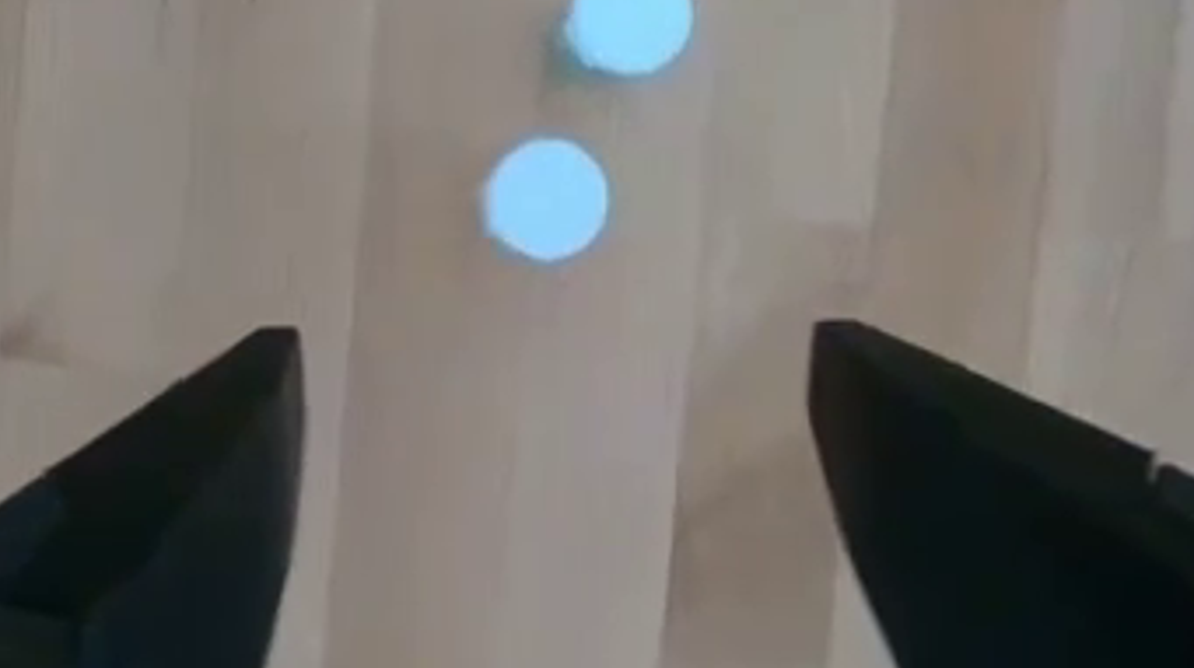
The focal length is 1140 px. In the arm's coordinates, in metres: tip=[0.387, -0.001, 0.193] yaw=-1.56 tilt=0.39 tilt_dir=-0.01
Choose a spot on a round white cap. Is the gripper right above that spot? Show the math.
Round white cap: pixel (544, 190)
Spot straight below the gripper: (488, 274)
Error right in the picture ≈ 0.009 m
Error up in the picture ≈ 0.021 m
Picture right, in the arm's axes = (cos(yaw), sin(yaw)) = (cos(-1.56), sin(-1.56)) = (0.011, -1.000)
Picture up, in the arm's axes = (-sin(yaw), cos(yaw)) = (1.000, 0.011)
Move = error right × picture right + error up × picture up = 0.009 × (0.011, -1.000) + 0.021 × (1.000, 0.011) = (0.021, -0.009) m
Target = tip + move = (0.387, -0.001) + (0.021, -0.009) = (0.408, -0.010) m
Distance to move = √(0.021² + (-0.009)²) = 0.023 m
Lined up (within 0.02 m)? 0.023 ≥ 0.02, so no
